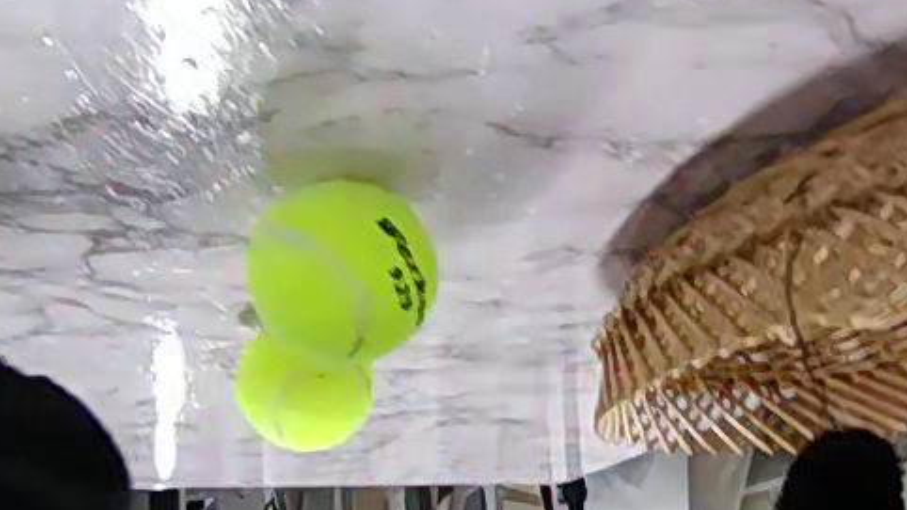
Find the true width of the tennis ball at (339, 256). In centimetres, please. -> Something like 6.3 centimetres.
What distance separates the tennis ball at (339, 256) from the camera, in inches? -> The camera is 13.1 inches from the tennis ball at (339, 256).
